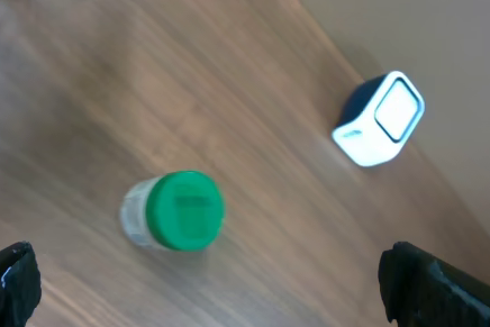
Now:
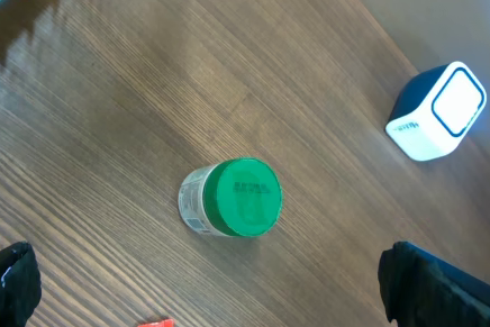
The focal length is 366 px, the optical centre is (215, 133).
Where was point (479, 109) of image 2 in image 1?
[417, 117]
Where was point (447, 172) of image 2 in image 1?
[391, 176]
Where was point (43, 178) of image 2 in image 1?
out of view
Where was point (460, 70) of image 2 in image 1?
[399, 79]
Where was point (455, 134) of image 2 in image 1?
[396, 140]
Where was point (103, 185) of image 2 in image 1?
[40, 202]
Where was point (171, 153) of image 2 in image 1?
[114, 166]
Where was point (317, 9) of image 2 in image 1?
[265, 20]
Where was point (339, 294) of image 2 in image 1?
[288, 301]
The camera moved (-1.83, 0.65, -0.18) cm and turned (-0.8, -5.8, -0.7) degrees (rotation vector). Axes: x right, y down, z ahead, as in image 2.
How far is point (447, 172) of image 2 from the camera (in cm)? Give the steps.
Same point in image 1: (391, 176)
Lens distortion: small
Without the rotation = (391, 176) rotated by (0.8, 5.8, 0.7) degrees = (438, 176)
Disparity in x = 438 − 447 = -9 px, too small to triangulate
Depth ≈ 58.9 cm
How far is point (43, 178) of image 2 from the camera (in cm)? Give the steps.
Same point in image 1: out of view, so can't triangulate
Depth ≈ 30.8 cm
